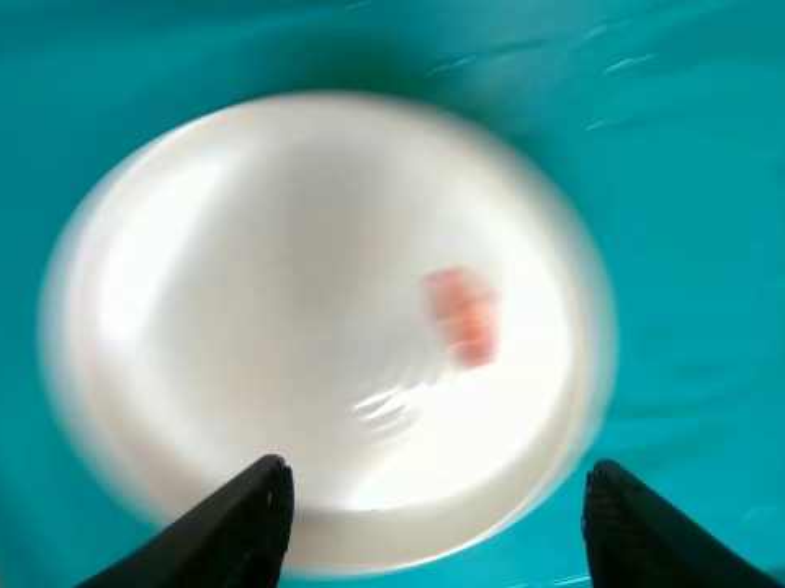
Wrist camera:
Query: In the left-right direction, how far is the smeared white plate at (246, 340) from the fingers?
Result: About 7.2 cm left, I think.
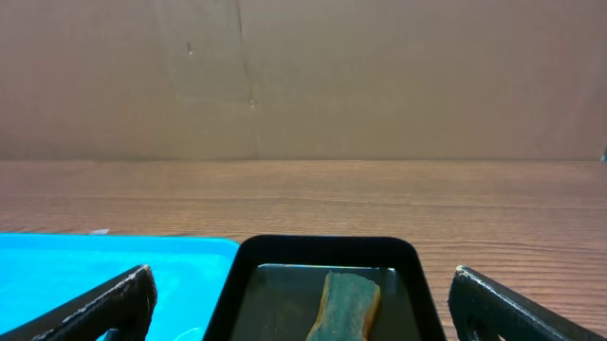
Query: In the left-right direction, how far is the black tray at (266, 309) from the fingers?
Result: About 3.5 cm left, I think.
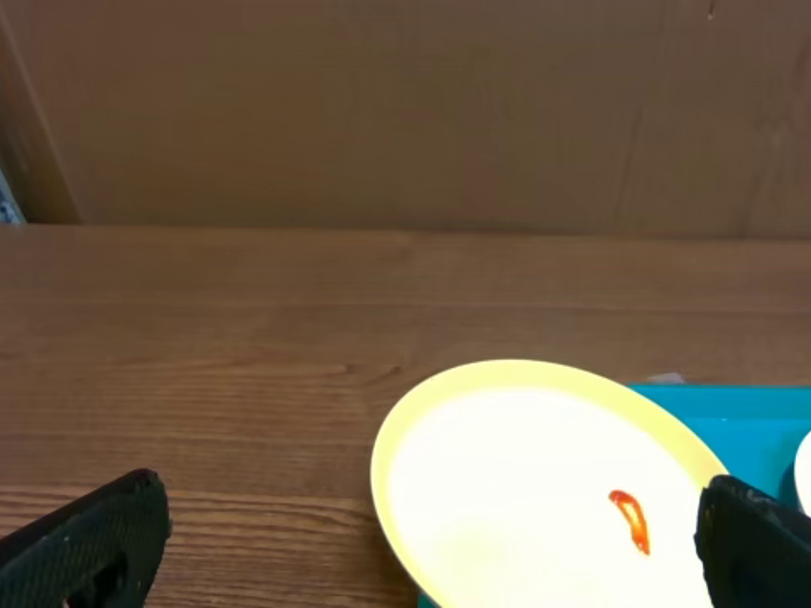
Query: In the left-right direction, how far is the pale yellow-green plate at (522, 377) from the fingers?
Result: About 5.6 cm right, I think.
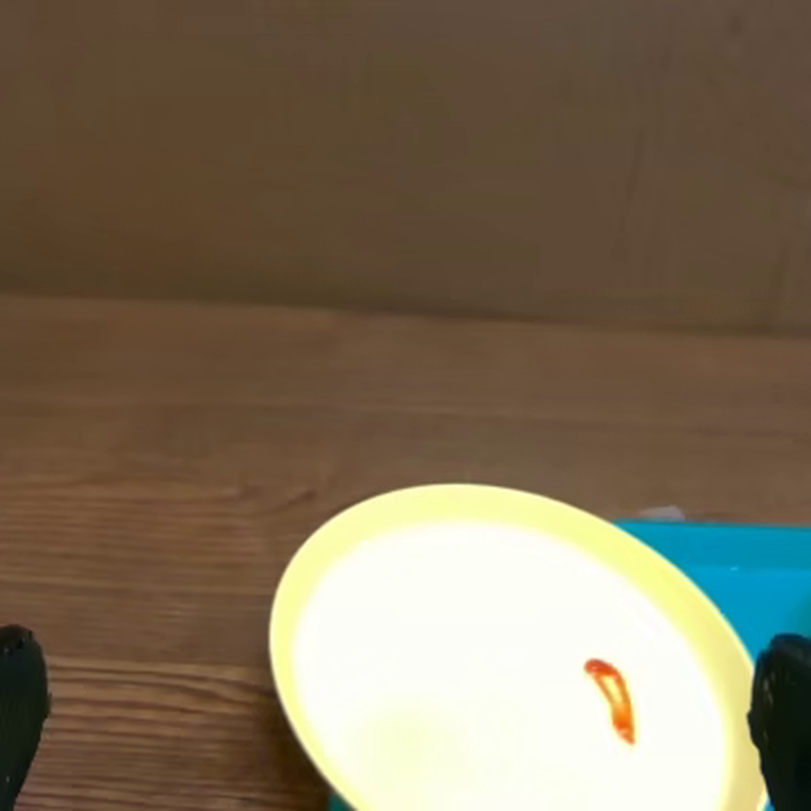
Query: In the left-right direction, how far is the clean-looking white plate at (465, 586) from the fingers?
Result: About 2.9 cm right, I think.
